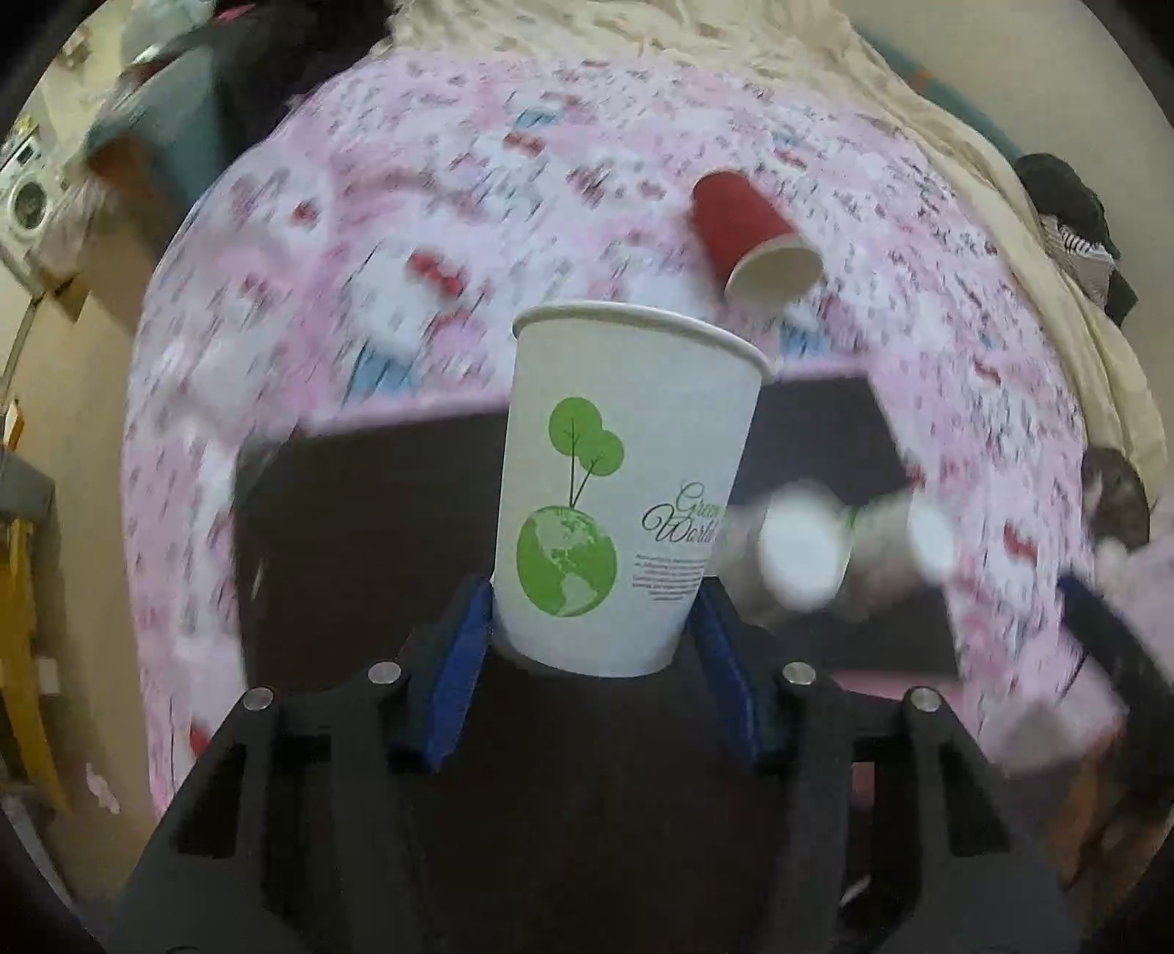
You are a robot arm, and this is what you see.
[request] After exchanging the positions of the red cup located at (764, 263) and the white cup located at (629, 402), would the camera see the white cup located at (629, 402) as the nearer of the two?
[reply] No.
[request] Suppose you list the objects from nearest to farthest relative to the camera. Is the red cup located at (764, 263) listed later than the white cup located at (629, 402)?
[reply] Yes.
